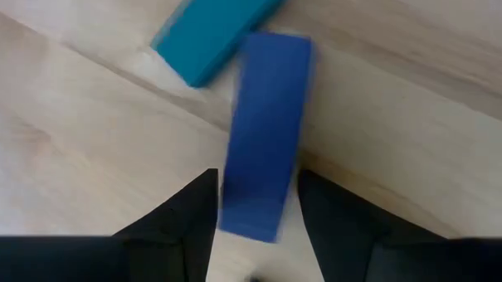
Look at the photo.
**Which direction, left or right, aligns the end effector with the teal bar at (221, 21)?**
I'm going with left.

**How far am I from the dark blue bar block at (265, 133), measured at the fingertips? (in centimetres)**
Close to 2.9 cm.

